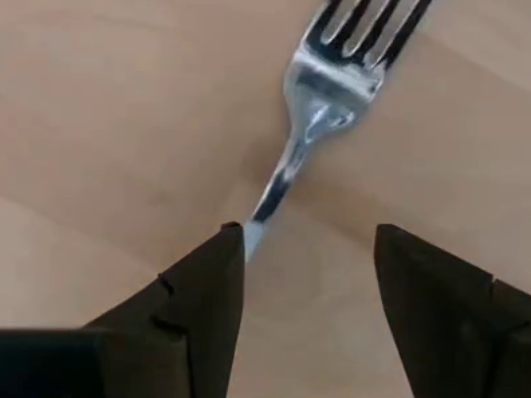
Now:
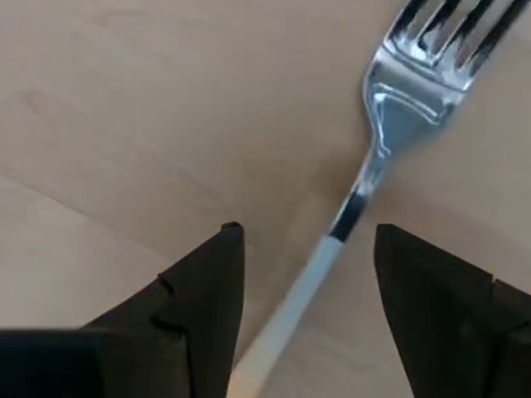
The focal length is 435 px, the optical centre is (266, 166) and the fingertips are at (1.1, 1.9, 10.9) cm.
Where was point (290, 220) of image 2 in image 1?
[221, 205]
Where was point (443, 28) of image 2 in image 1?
[355, 29]
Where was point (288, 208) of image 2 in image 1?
[220, 194]
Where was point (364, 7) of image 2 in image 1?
[280, 7]
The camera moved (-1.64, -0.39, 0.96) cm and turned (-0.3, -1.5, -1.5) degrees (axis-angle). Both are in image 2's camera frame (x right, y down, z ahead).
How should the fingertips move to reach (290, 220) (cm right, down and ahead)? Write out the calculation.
Match in image 1: (221, 205)
Lens distortion: small
Without the rotation = (221, 205) rotated by (0.3, 1.5, 1.5) degrees = (232, 202)
Disparity in x = 232 − 290 = -58 px
Pixels from centre = 232 − 266 = -34 px
Depth = (focal length × move right − pixels from centre × move ahead) ÷ disparity = (435 × (-1.64) − (-34) × 0.96) ÷ (-58) = (-713.4 − (-32.64)) ÷ (-58) = -680.76 ÷ (-58) = 11.7 cm
Right of the camera = (x − centre x) × depth ÷ focal length = (290 − 266) × 11.7 ÷ 435 = 0.6 cm
Down from the camera = (y − centre y) × depth ÷ focal length = (220 − 166) × 11.7 ÷ 435 = 1.5 cm
Offset = (right, down, depth) − fingertips = (0.6, 1.5, 11.7) − (1.1, 1.9, 10.9) = (-0.5, -0.4, 0.8) cm
Between the fingers? maybe
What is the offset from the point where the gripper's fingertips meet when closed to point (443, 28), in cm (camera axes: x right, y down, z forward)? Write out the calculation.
Match in image 1: (355, 29)
Lens distortion: small
Without the rotation = (355, 29) rotated by (0.3, 1.5, 1.5) degrees = (371, 28)
Disparity in x = 371 − 443 = -72 px
Pixels from centre = 371 − 266 = 105 px
Depth = (focal length × move right − pixels from centre × move ahead) ÷ disparity = (435 × (-1.64) − 105 × 0.96) ÷ (-72) = (-713.4 − 100.8) ÷ (-72) = -814.2 ÷ (-72) = 11.3 cm
Right of the camera = (x − centre x) × depth ÷ focal length = (443 − 266) × 11.3 ÷ 435 = 4.6 cm
Down from the camera = (y − centre y) × depth ÷ focal length = (28 − 166) × 11.3 ÷ 435 = -3.6 cm
Offset = (right, down, depth) − fingertips = (4.6, -3.6, 11.3) − (1.1, 1.9, 10.9) = (3.5, -5.5, 0.4) cm
Between the fingers? no
